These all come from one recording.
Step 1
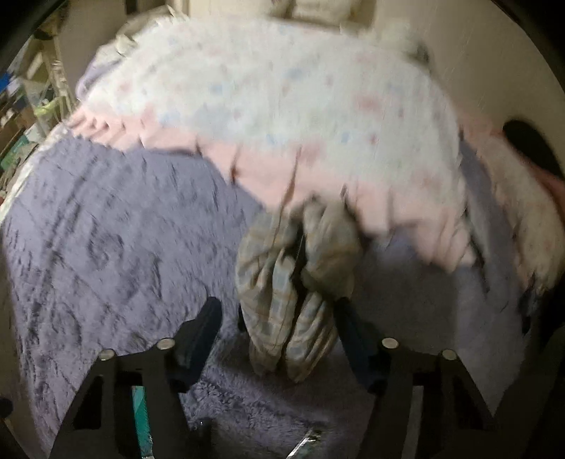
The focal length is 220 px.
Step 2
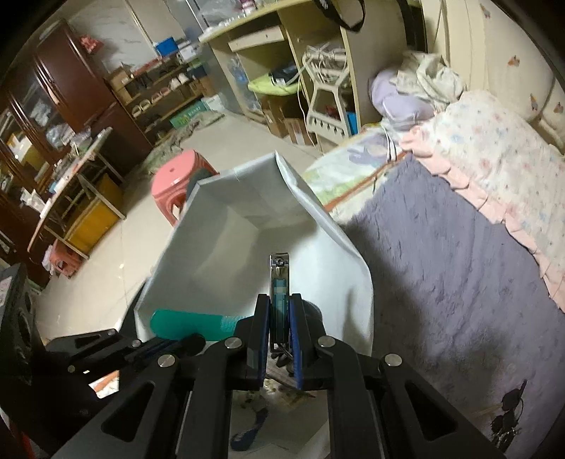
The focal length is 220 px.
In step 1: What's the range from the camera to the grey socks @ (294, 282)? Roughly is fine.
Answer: It's about 9 centimetres away.
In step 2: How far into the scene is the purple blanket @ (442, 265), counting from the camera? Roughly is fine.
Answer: Roughly 25 centimetres from the viewpoint.
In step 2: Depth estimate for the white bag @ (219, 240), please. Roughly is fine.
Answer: About 29 centimetres.
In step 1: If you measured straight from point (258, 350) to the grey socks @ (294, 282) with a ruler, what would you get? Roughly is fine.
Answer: Looks like 4 centimetres.
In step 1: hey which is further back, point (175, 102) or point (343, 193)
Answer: I think point (175, 102).
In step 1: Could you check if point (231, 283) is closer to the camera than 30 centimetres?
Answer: Yes
